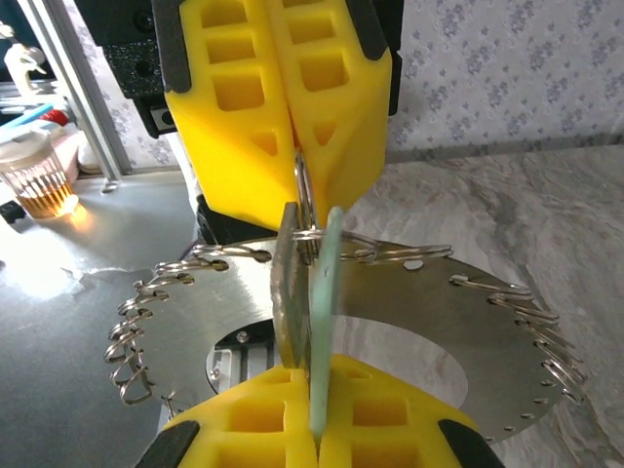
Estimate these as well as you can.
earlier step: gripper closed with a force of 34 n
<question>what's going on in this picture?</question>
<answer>two sets of ribbed gripper fingers are at work around a flat ring-shaped plate with lots of little wire loops along its edge, on a marble-look surface.</answer>
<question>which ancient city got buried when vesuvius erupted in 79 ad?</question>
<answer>pompeii was buried by the eruption, along with nearby herculaneum.</answer>
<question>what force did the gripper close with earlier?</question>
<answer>34 n</answer>
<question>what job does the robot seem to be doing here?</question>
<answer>it seems to be handling thin tags and metal rings at a round holder.</answer>
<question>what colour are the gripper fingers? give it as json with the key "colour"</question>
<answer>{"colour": "yellow"}</answer>
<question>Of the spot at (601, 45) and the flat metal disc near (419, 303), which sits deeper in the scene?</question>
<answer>The spot at (601, 45)</answer>
